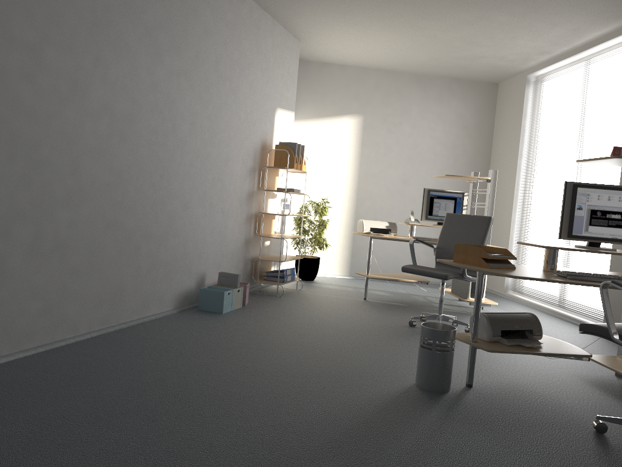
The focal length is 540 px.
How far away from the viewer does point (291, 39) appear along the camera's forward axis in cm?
640

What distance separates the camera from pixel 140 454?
2098 mm

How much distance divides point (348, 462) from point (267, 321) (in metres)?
2.45

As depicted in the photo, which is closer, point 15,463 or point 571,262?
point 15,463

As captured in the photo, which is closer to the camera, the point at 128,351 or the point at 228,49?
the point at 128,351

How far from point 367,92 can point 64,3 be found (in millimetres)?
5005

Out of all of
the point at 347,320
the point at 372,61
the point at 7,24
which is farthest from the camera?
the point at 372,61

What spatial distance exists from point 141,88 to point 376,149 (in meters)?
4.35

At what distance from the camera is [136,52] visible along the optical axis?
12.6 feet

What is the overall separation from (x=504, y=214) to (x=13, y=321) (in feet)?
20.2

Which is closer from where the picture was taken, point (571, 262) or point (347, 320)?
point (347, 320)

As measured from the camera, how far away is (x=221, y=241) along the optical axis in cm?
527

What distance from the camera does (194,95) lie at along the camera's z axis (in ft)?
15.0

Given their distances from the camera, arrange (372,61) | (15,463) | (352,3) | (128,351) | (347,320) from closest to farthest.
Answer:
1. (15,463)
2. (128,351)
3. (347,320)
4. (352,3)
5. (372,61)

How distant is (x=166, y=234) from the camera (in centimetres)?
440

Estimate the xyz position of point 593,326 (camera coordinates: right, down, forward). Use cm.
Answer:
(141, 46, 269)

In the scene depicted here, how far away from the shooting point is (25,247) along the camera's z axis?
3098 mm

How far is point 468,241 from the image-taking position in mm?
4922

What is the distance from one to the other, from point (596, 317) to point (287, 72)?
4.30 metres

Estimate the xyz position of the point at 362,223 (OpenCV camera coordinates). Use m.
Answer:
(0.59, -0.11, 6.11)

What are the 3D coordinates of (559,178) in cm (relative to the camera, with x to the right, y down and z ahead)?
(298, -66, 648)

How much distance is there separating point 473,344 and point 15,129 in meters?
2.88

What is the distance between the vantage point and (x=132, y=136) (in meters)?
3.88
